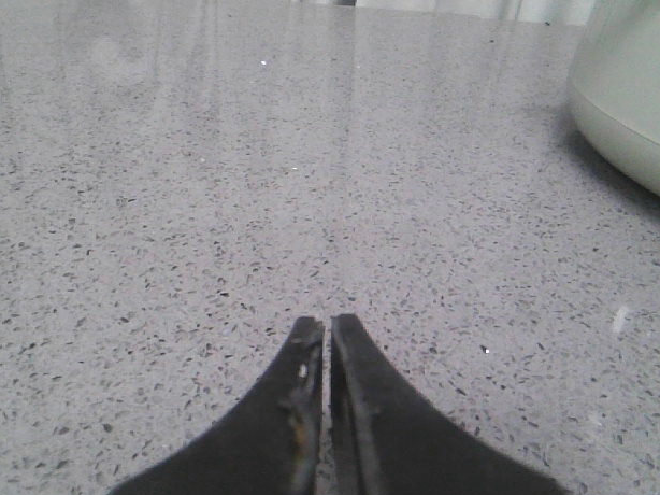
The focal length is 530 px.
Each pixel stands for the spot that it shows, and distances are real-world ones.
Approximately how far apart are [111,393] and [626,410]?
156 millimetres

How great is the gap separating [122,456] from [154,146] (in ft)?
0.587

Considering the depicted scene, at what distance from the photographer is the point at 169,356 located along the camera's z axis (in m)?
0.169

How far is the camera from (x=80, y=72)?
1.157 ft

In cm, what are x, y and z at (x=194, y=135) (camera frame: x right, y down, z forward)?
(-7.6, -6.3, 29.5)

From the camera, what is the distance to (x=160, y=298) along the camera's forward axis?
7.45 inches

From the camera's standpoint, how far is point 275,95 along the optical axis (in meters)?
0.352

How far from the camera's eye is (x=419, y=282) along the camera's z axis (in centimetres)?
20.9

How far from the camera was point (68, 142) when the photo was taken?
27.4 centimetres

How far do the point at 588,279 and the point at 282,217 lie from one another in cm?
13.1

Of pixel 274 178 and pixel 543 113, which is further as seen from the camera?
pixel 543 113

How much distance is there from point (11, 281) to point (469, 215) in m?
0.192

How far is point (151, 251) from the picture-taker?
210 millimetres

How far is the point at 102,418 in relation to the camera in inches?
5.91

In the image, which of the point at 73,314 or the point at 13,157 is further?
the point at 13,157

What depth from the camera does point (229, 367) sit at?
167mm

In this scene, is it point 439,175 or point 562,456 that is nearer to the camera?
point 562,456

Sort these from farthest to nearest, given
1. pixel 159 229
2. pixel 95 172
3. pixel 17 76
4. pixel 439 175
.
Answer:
pixel 17 76
pixel 439 175
pixel 95 172
pixel 159 229

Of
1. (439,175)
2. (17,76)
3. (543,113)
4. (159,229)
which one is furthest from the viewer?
(543,113)

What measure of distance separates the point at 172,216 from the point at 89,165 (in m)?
0.063

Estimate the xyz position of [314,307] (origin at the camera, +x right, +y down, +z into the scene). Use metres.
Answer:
(-0.006, 0.022, 0.192)

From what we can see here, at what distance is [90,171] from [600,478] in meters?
0.238

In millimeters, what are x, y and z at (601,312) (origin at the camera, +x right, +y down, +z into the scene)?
(103, 25, 205)
